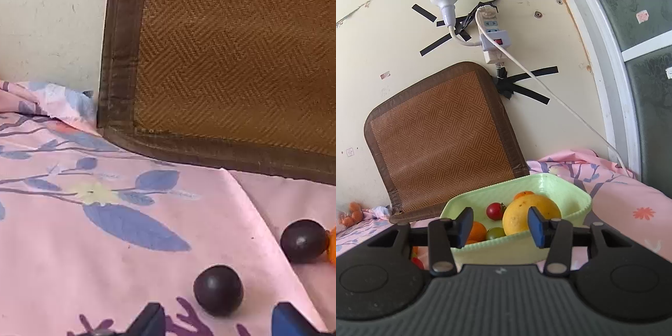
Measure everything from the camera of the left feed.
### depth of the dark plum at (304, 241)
Roughly 24.6 centimetres

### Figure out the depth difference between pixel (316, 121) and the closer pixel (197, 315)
Roughly 26.3 centimetres

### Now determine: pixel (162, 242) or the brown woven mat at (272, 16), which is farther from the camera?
The brown woven mat at (272, 16)

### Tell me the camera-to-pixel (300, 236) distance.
Roughly 24.8 centimetres

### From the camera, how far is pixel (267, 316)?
Roughly 20.4 centimetres

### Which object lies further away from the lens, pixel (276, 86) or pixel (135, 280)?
Pixel (276, 86)

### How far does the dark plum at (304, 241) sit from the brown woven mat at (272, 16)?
Roughly 26.3 centimetres

